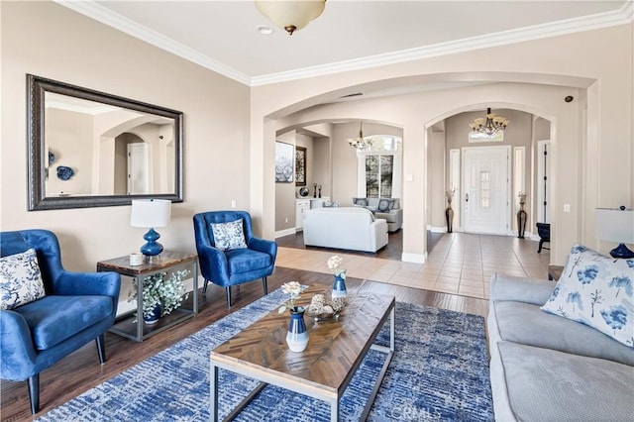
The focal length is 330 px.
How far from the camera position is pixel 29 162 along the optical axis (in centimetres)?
256

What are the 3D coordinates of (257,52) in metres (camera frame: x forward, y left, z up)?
(3.90, 0.71, 1.89)

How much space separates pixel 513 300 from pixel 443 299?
1.46m

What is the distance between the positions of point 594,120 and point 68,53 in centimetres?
487

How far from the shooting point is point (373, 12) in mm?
2984

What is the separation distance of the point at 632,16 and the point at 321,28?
2.79m

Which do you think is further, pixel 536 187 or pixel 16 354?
pixel 536 187

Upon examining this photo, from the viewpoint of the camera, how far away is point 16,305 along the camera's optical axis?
2090 millimetres

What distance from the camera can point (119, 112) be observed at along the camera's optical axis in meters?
3.21

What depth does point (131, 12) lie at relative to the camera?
3.02 meters

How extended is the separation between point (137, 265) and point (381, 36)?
3.28 metres

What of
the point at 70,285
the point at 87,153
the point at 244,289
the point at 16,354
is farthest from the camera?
the point at 244,289

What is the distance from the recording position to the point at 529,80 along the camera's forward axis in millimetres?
3598

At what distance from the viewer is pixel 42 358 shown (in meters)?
1.85

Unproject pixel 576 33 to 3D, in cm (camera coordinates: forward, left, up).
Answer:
(317, -250, 172)

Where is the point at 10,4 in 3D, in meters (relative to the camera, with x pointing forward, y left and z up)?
(2.44, 2.28, 1.54)

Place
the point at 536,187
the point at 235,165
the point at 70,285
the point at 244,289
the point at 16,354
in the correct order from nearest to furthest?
the point at 16,354, the point at 70,285, the point at 244,289, the point at 235,165, the point at 536,187

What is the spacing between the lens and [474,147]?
906 centimetres

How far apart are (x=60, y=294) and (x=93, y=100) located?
5.64 ft

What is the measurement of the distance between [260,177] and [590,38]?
410 cm

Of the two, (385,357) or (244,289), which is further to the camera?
(244,289)

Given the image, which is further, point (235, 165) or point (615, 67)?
point (235, 165)

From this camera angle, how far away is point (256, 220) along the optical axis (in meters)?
5.03
